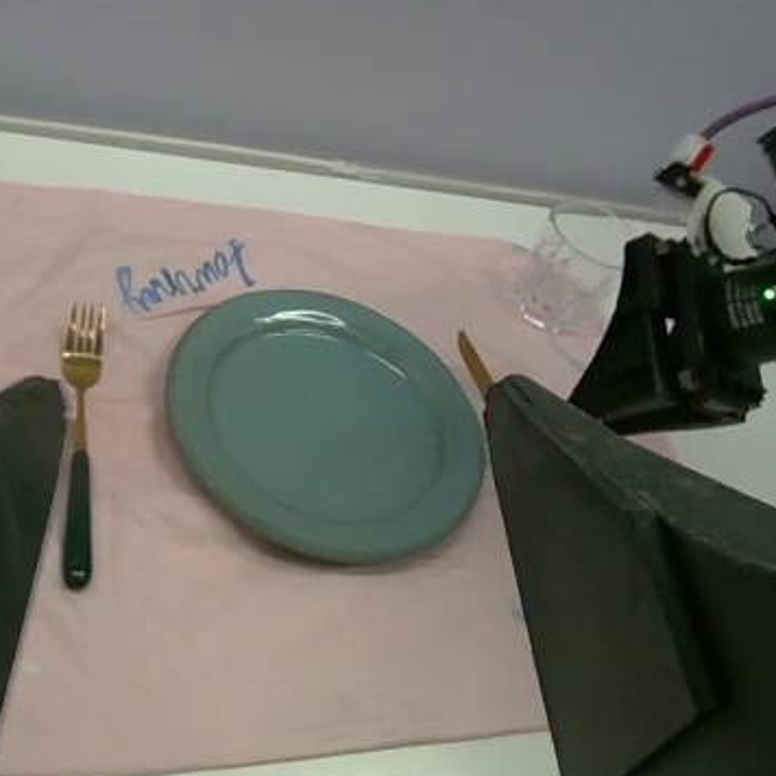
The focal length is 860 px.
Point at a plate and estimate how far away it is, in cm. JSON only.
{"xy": [325, 426], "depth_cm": 56.3}
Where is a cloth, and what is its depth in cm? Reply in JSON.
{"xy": [212, 648], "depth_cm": 44.3}
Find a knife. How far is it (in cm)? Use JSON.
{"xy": [474, 365], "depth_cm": 66.1}
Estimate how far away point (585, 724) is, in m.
0.10
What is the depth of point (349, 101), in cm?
78.1
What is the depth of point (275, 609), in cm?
46.9
